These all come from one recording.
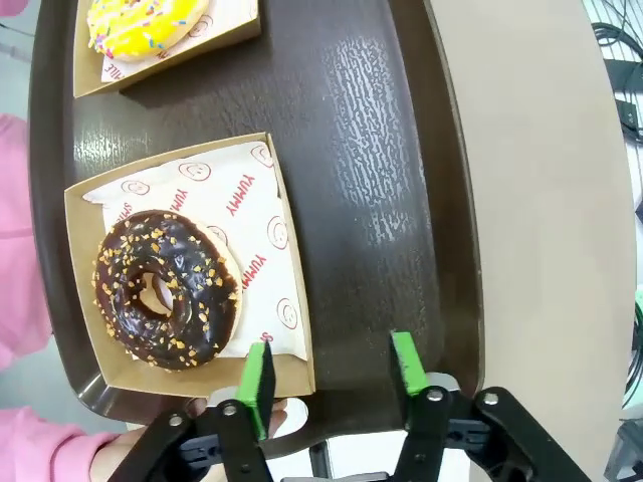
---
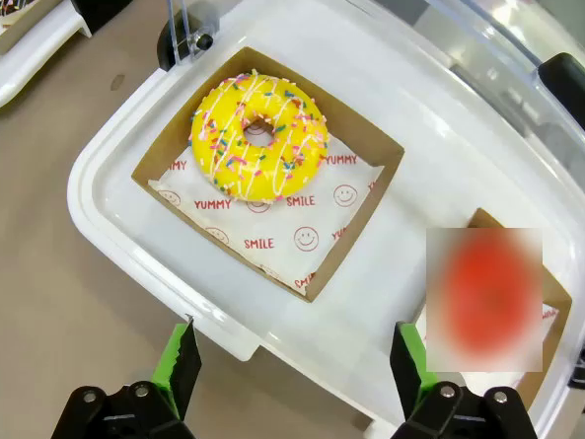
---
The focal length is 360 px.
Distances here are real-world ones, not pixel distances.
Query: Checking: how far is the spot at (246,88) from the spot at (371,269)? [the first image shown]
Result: ~12.6 centimeters
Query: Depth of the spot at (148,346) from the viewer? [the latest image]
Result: ~22.7 centimeters
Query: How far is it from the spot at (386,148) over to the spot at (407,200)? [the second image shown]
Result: ~4.7 centimeters
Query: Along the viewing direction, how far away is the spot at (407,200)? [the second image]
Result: ~27.0 centimeters
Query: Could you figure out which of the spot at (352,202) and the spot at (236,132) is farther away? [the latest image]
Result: the spot at (352,202)
